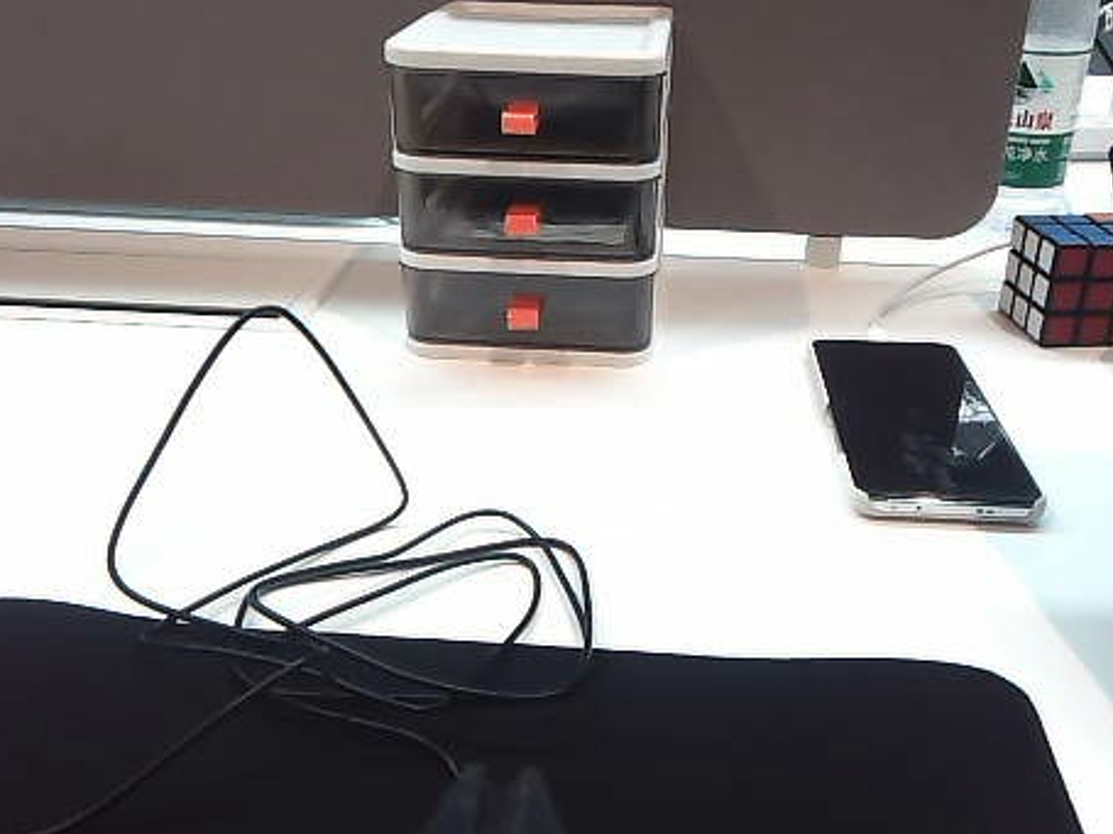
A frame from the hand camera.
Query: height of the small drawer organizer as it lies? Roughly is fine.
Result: 16 cm
